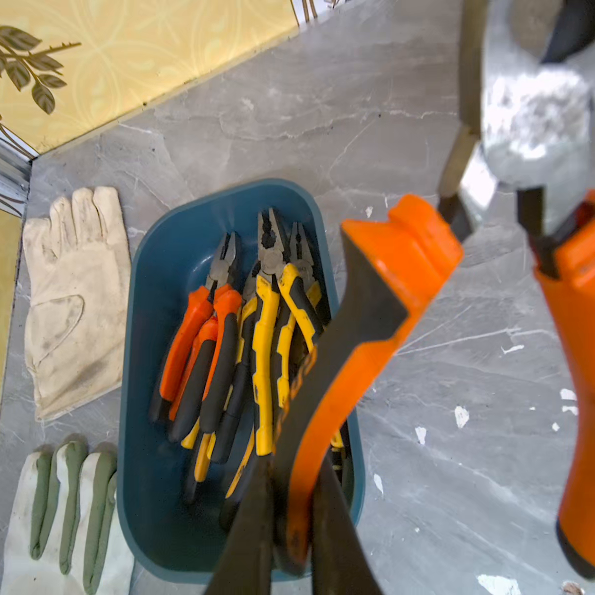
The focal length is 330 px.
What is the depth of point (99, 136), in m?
0.461
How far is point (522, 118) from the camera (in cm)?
5.9
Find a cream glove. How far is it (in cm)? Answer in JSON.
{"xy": [76, 244], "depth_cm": 39.3}
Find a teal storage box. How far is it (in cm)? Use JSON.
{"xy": [175, 536], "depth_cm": 22.7}
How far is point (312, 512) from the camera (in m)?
0.080
